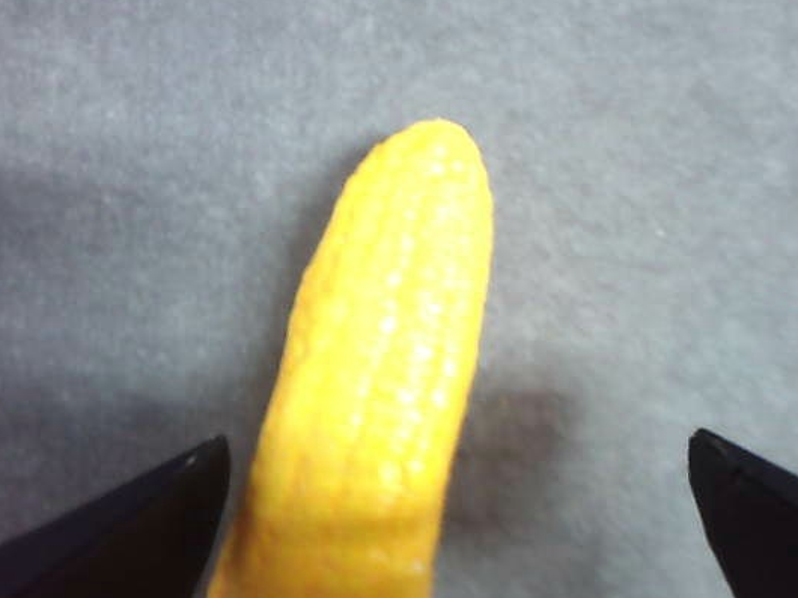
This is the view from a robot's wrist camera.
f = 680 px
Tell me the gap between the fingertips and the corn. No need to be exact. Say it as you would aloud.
Two centimetres
